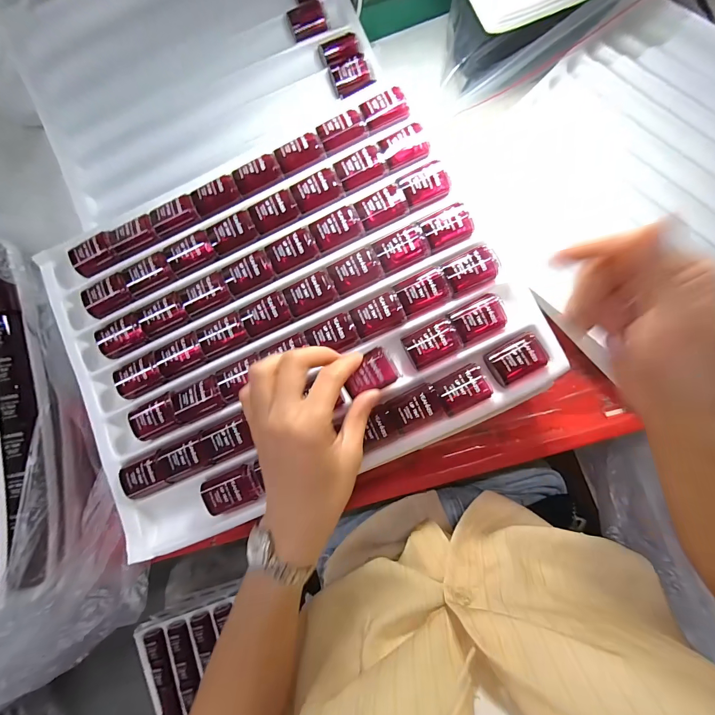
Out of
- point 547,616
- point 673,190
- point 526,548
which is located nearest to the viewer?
point 547,616

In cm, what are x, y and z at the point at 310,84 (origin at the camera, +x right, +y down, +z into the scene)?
(-5.6, -32.7, 40.0)

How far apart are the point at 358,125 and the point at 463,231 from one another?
136 millimetres

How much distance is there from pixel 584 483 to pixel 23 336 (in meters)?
0.91

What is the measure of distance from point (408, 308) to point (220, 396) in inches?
6.92

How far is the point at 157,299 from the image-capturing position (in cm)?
30.4

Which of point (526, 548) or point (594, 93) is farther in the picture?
point (594, 93)

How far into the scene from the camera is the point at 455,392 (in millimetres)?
263

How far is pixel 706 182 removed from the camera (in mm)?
327

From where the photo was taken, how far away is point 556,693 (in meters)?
0.17

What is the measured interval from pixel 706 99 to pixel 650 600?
1.575 feet

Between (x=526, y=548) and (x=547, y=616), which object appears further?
(x=526, y=548)

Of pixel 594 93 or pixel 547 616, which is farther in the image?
pixel 594 93

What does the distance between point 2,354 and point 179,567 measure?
58.9 centimetres

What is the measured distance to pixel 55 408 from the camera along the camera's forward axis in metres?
0.39

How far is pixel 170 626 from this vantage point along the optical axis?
0.59 meters

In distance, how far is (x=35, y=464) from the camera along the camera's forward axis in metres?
0.36

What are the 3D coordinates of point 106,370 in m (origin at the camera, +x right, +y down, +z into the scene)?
(-0.232, 0.012, 0.310)

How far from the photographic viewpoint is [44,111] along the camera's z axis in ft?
1.32

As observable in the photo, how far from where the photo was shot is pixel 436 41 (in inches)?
15.99

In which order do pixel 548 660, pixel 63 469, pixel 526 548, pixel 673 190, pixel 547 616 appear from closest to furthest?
pixel 548 660 < pixel 547 616 < pixel 526 548 < pixel 673 190 < pixel 63 469

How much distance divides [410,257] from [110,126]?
42.2cm

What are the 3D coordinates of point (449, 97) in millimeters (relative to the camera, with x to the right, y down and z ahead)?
(104, -294, 377)
